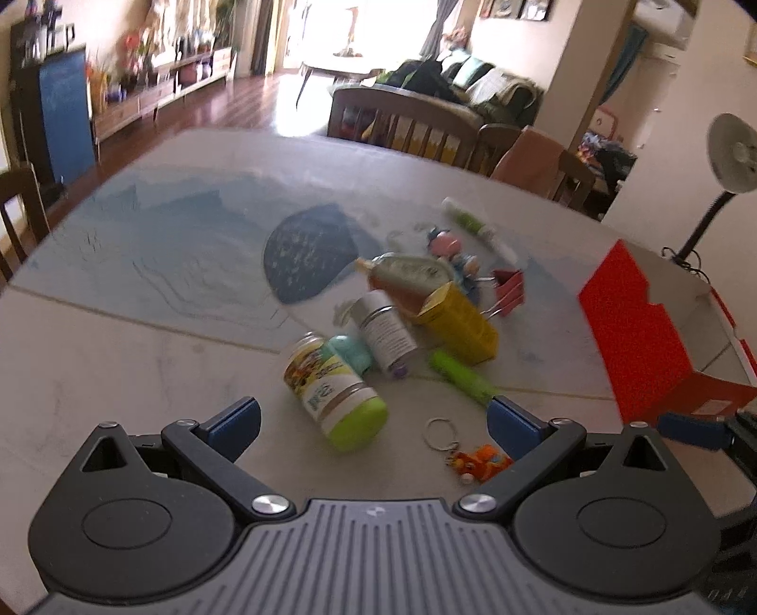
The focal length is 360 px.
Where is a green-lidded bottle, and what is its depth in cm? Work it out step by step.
Location: (338, 390)
Edges: (298, 347), (370, 440)
Size in the image = √((370 − 298)² + (440 − 347)²) = 118 px
True size ≈ 7.9 cm
Distance = focal length × true size ÷ size in the image = 360 × 7.9 ÷ 118 = 24.1 cm
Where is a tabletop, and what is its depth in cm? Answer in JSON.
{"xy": [118, 360], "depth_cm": 23.7}
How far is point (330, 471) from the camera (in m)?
0.226
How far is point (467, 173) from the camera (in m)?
0.618
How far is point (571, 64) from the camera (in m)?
1.406
